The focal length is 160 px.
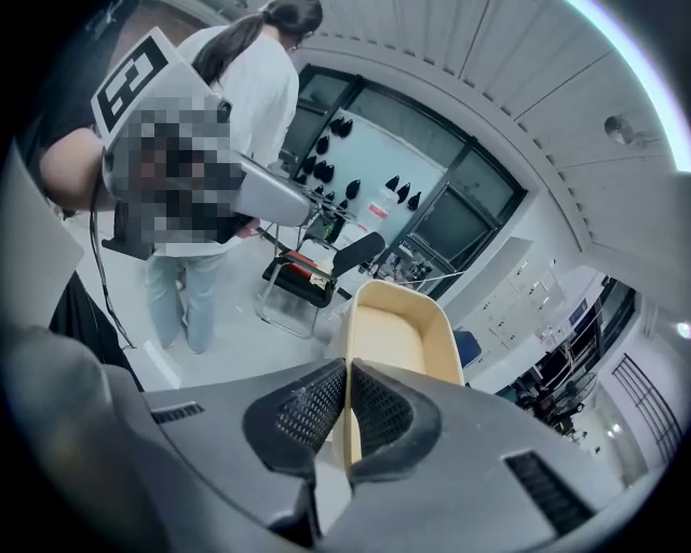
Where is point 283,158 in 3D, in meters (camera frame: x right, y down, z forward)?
(-1.122, -2.089, 2.411)

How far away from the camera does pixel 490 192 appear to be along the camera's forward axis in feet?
6.423

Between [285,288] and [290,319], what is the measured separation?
502mm

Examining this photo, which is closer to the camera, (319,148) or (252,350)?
(252,350)

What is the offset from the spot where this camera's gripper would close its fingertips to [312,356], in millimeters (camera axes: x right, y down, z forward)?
(-328, 729, 1372)

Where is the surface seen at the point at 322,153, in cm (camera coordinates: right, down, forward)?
(-41.7, -206.6, 236.2)

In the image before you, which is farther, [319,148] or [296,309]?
[319,148]

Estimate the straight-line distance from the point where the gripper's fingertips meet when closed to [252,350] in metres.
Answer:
1.473

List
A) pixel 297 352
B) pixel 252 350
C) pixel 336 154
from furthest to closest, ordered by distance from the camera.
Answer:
pixel 336 154
pixel 297 352
pixel 252 350

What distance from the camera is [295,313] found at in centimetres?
175.8

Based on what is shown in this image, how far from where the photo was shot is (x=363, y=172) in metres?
2.322

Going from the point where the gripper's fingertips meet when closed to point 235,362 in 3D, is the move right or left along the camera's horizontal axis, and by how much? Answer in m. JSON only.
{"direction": "left", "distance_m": 0.866}

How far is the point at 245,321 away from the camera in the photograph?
1.362 metres

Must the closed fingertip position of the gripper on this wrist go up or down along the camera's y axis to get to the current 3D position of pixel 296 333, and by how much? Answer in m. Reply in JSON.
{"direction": "down", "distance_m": 0.518}

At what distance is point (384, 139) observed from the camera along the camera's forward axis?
2099mm

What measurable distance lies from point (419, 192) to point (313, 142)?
1.940 metres

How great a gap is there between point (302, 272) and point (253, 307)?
2.172ft

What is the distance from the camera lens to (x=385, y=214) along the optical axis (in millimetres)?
1801

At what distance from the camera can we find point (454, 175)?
6.453ft

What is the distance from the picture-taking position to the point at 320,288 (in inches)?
56.38

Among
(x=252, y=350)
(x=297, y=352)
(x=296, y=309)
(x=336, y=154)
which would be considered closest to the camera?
(x=252, y=350)

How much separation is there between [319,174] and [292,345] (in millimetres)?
2583

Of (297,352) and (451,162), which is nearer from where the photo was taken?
(297,352)

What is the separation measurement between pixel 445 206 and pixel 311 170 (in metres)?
2.282

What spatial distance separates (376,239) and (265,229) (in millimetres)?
1977

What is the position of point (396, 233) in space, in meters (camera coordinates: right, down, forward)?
(0.783, -0.674, 2.473)

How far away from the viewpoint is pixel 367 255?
4.027 ft
